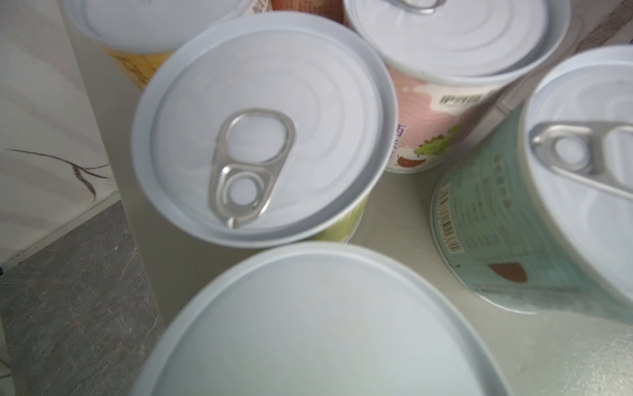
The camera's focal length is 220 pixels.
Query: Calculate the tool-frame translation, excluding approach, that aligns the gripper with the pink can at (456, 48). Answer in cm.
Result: right by 4.4 / up by 9.5
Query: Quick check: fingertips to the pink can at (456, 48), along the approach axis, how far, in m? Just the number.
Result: 0.021
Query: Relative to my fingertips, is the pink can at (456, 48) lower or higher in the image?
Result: higher
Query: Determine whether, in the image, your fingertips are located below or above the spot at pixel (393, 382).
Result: above
